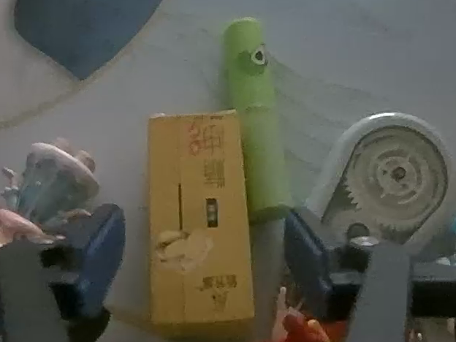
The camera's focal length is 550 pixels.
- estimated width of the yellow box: 29 millimeters.
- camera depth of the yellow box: 156 millimeters.
